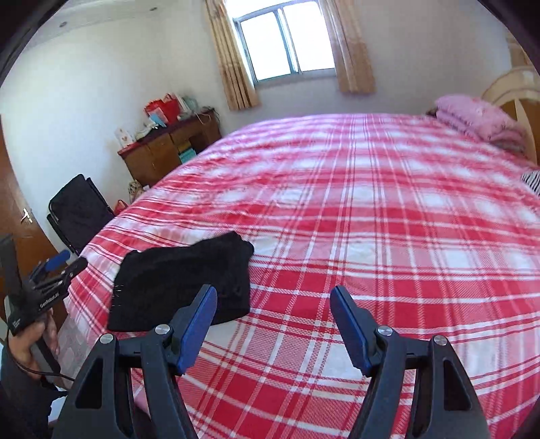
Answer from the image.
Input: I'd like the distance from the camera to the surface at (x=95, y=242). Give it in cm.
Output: Measured from the camera, the surface at (x=95, y=242) is 52.1 cm away.
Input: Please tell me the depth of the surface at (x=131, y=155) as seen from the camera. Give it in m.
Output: The surface at (x=131, y=155) sits 1.748 m from the camera.
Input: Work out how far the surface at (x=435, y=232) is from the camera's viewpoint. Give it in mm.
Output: The surface at (x=435, y=232) sits 282 mm from the camera.
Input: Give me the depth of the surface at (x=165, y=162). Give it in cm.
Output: From the lens, the surface at (x=165, y=162) is about 187.3 cm away.
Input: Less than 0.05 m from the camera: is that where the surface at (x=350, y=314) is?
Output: Nope
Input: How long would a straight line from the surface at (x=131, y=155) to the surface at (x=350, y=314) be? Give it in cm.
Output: The vector from the surface at (x=131, y=155) to the surface at (x=350, y=314) has a length of 242.6 cm.
